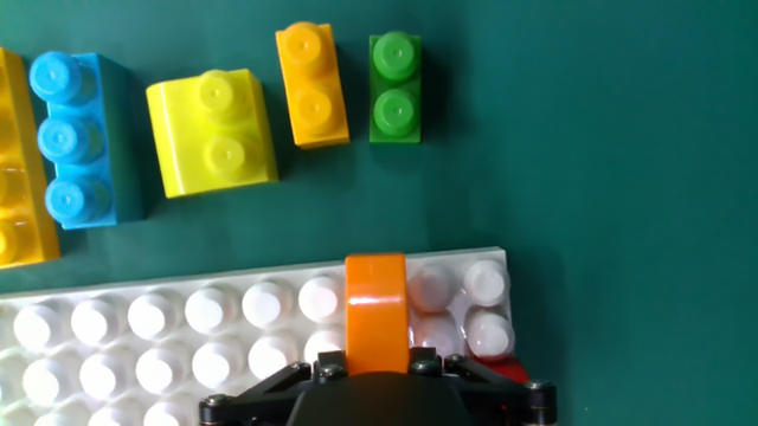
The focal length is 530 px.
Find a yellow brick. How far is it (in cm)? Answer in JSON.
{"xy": [303, 40], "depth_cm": 28.0}
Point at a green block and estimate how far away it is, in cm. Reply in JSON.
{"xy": [396, 46], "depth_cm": 30.0}
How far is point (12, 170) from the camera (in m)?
0.312
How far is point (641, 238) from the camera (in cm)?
35.0
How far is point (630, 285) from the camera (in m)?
0.352
